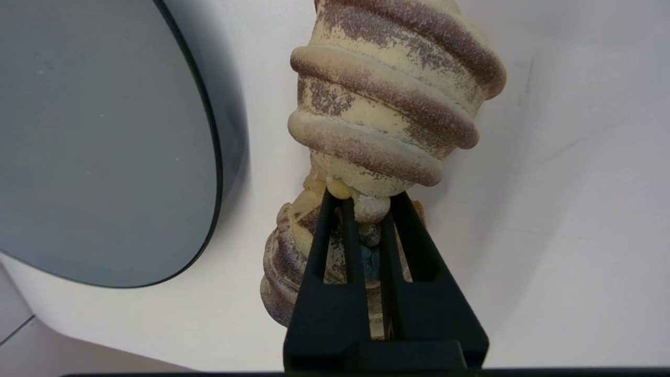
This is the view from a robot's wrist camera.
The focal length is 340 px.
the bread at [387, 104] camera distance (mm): 83
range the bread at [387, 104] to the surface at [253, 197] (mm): 121
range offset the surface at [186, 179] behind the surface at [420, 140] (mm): 78
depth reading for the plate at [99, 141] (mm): 178
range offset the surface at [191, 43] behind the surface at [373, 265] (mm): 40
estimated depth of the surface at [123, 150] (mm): 176
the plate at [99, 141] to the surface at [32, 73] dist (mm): 41
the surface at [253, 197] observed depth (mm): 185
